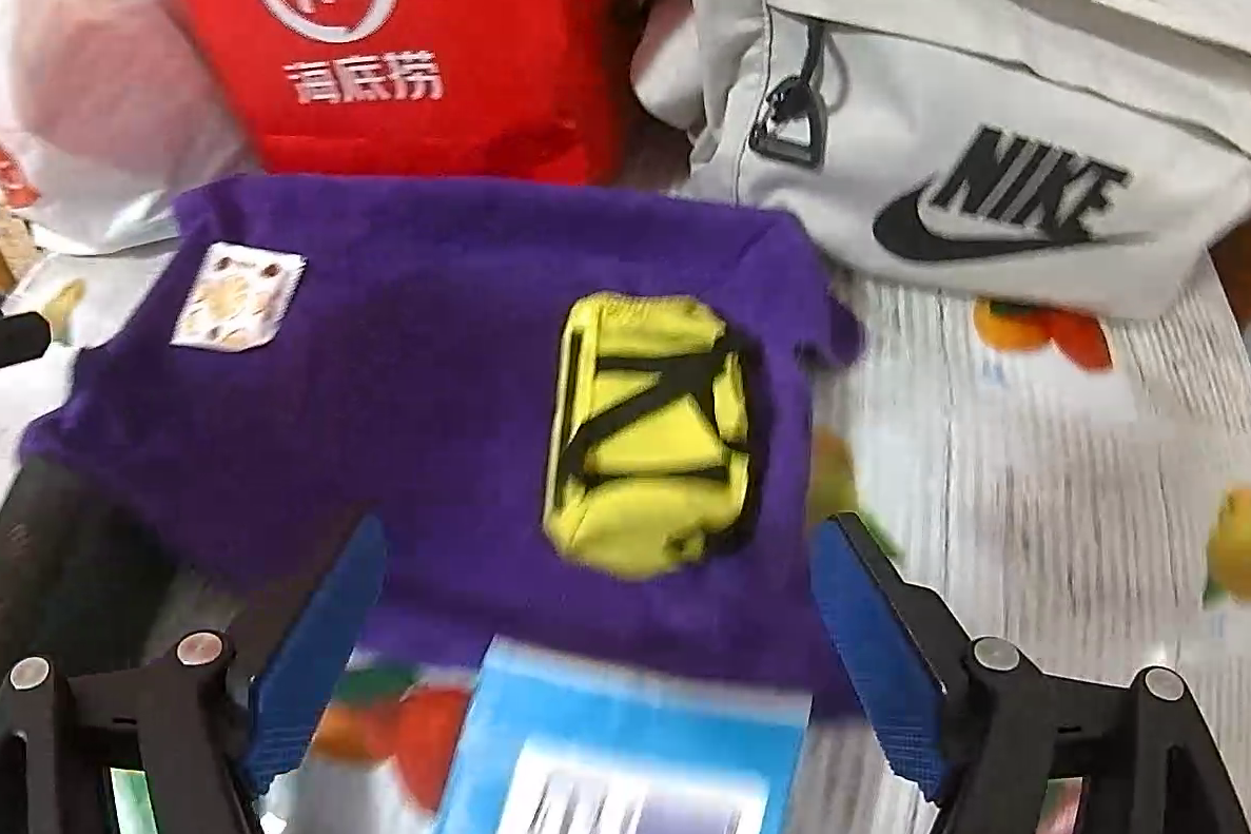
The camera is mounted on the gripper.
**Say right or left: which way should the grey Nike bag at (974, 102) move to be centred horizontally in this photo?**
Left.

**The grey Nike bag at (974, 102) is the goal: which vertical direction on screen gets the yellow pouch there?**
Up.

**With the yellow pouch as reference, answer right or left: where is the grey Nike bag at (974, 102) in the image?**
Right.

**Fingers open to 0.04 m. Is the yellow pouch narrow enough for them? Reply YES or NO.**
NO.

